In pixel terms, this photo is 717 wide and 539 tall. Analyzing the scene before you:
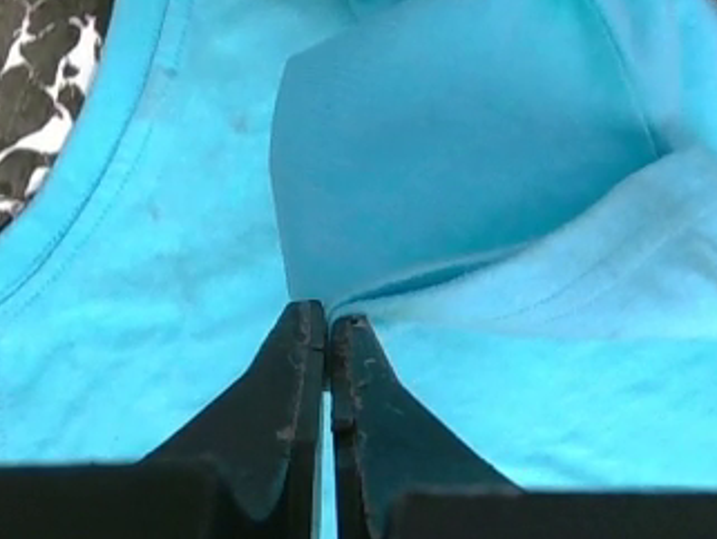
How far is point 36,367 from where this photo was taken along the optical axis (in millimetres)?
277

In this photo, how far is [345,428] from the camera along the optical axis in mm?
94

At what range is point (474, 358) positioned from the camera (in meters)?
0.32

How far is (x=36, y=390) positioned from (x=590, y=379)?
0.20 metres

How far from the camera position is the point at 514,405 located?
332 mm

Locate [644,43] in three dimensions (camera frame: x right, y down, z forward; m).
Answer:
(0.080, -0.063, 0.241)

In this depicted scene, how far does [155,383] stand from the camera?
29.4 centimetres

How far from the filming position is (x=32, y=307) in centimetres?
26.9

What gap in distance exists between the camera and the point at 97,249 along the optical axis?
27.1 cm

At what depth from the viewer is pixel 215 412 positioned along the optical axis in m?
0.10

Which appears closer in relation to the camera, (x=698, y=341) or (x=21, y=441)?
(x=21, y=441)

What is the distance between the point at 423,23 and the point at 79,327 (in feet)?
0.48

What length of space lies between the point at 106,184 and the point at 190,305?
0.05m

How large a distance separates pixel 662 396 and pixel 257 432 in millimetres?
290

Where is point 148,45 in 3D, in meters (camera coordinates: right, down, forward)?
(-0.061, -0.065, 0.250)

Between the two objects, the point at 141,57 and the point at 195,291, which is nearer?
the point at 141,57

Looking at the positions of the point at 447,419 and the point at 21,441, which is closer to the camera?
the point at 21,441

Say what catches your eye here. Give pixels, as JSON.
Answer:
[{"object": "pinched cloth", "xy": [472, 142]}]
